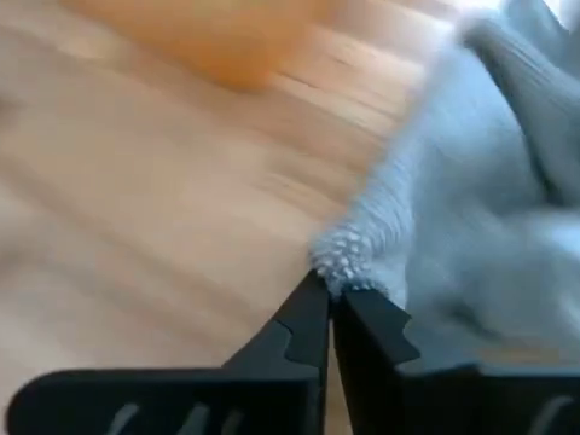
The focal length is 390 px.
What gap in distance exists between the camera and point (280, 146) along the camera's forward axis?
20.5 centimetres

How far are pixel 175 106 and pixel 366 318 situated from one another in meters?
0.18

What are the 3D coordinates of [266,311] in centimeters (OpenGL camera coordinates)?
(-1.0, -4.0, -16.9)

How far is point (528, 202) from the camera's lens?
0.570ft

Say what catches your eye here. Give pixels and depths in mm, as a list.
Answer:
- grey towel [348,256]: 105 mm

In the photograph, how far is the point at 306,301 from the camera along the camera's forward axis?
0.08 meters

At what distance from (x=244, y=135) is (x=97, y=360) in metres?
0.12

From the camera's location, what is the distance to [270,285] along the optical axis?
17.3 centimetres

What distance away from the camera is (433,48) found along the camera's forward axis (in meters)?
0.24

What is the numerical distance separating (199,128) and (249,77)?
4.4cm

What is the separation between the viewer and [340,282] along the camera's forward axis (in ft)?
0.31

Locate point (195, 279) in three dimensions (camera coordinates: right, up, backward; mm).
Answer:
(-42, -28, -174)

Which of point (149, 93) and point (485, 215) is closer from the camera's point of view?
point (485, 215)

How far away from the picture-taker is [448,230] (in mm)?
160

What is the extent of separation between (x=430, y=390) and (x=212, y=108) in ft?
0.65

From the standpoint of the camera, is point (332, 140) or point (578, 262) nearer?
point (578, 262)

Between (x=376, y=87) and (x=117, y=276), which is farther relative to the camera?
(x=376, y=87)

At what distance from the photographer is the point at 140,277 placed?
0.17m
